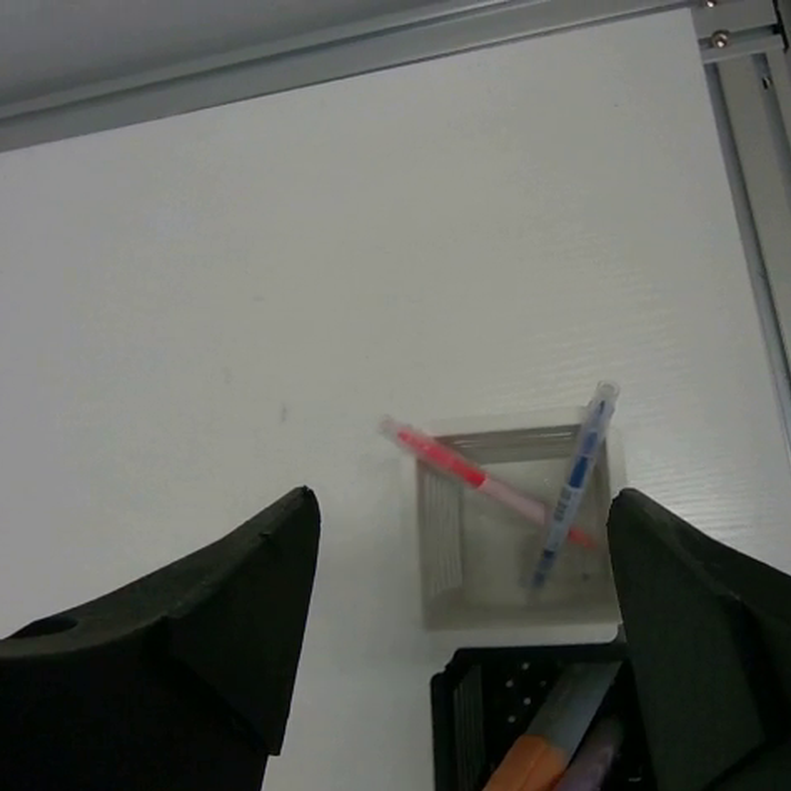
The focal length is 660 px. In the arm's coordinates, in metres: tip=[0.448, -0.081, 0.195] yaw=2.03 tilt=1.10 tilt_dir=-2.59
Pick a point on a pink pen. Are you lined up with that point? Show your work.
Pink pen: pixel (414, 441)
Going straight down, the gripper lands at: (535, 537)
Offset right in the image: about -0.037 m
Offset up in the image: about 0.033 m
Image right, in the arm's axes = (cos(yaw), sin(yaw)) = (cos(2.03), sin(2.03)) = (-0.443, 0.896)
Image up, in the arm's axes = (-sin(yaw), cos(yaw)) = (-0.896, -0.443)
Move = offset right * image right + offset up * image up = -0.037 * (-0.443, 0.896) + 0.033 * (-0.896, -0.443) = (-0.013, -0.048) m
Target = tip + move = (0.448, -0.081) + (-0.013, -0.048) = (0.435, -0.129) m
Length of the move = sqrt((-0.013)^2 + (-0.048)^2) = 0.050 m
Lined up (within 0.02 m)? 0.050 >= 0.02, so no
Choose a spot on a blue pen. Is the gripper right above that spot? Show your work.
Blue pen: pixel (599, 413)
Going straight down, the gripper lands at: (535, 537)
Offset right in the image: about 0.033 m
Offset up in the image: about 0.040 m
Image right, in the arm's axes = (cos(yaw), sin(yaw)) = (cos(2.03), sin(2.03)) = (-0.443, 0.896)
Image up, in the arm's axes = (-sin(yaw), cos(yaw)) = (-0.896, -0.443)
Move = offset right * image right + offset up * image up = 0.033 * (-0.443, 0.896) + 0.040 * (-0.896, -0.443) = (-0.050, 0.012) m
Target = tip + move = (0.448, -0.081) + (-0.050, 0.012) = (0.398, -0.069) m
Length of the move = sqrt((-0.050)^2 + 0.012^2) = 0.051 m
Lined up (within 0.02 m)? 0.051 >= 0.02, so no
